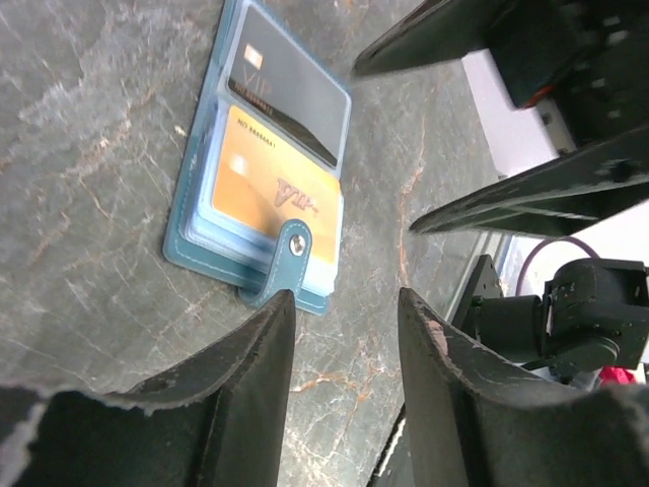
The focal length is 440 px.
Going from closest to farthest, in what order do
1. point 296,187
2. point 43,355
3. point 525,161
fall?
1. point 43,355
2. point 296,187
3. point 525,161

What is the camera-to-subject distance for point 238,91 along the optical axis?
21.8cm

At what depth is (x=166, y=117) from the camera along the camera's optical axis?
0.192 m

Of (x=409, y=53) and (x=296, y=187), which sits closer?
(x=409, y=53)

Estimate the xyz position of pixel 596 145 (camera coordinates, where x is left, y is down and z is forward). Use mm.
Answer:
(-99, -35, 152)

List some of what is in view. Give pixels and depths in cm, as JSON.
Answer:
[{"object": "card holder", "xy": [209, 238], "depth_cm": 18.6}]

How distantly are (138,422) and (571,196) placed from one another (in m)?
0.188

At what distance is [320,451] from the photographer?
0.234 metres

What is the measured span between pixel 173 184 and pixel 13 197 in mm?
59

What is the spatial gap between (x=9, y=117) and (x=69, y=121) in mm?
18

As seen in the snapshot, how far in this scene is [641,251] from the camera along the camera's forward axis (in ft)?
1.955

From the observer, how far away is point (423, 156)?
0.404 metres

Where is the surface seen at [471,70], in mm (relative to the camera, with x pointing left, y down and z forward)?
(-193, -227, 563)

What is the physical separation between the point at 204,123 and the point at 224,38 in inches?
2.09

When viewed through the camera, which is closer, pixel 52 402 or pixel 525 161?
pixel 52 402

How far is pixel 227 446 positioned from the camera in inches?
2.50

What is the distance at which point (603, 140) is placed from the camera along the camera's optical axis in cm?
15.2

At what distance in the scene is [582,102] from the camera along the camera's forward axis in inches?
7.18
